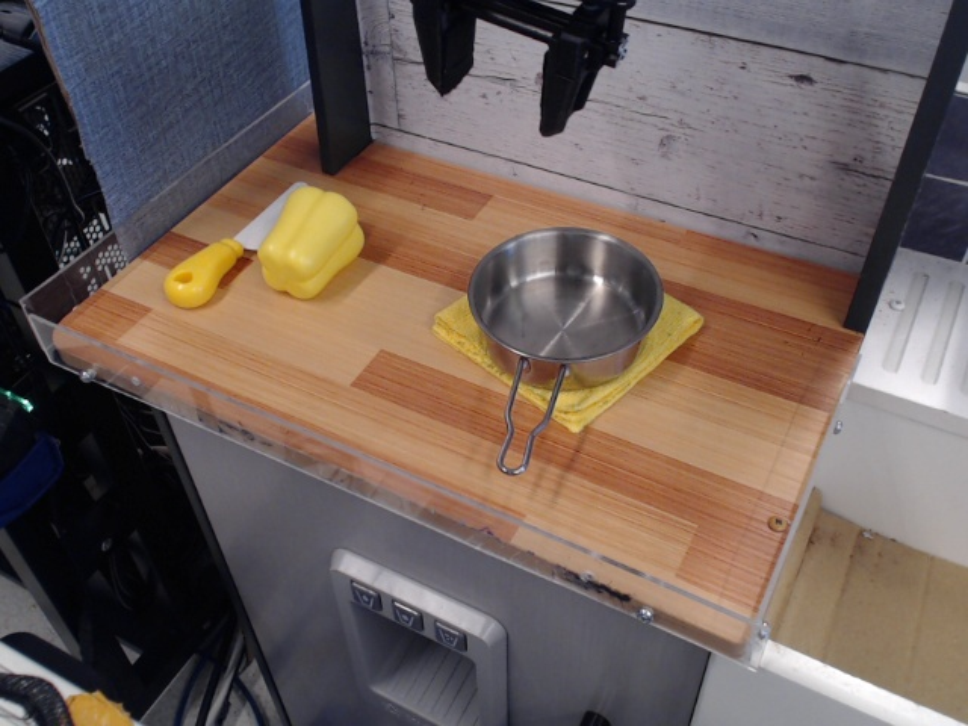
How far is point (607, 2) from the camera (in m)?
0.346
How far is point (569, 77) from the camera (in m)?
0.368
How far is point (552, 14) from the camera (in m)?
0.372
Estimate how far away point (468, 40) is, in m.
0.414
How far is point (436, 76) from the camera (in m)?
0.408
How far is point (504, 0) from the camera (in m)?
0.377
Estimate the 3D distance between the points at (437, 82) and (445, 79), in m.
0.004
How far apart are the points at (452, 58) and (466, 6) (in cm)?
2.9
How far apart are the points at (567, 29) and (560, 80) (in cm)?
2.1
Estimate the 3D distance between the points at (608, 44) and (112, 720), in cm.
28.9
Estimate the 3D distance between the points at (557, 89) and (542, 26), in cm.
2.5
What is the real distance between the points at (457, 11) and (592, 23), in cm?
6.4
